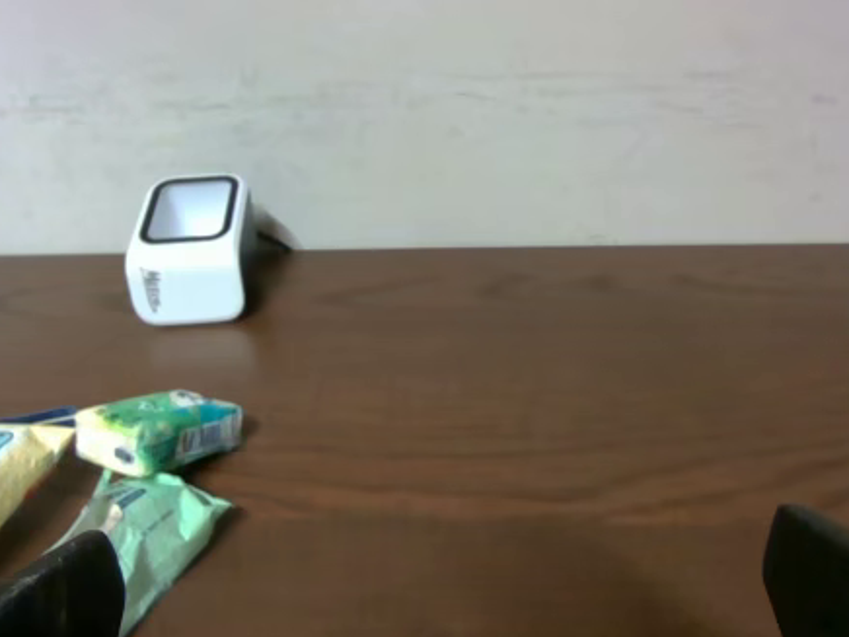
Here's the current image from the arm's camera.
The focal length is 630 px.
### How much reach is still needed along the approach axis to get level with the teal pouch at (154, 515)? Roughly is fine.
Roughly 16 centimeters.

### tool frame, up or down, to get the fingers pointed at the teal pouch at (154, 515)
Down.

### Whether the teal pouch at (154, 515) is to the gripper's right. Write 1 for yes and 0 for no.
0

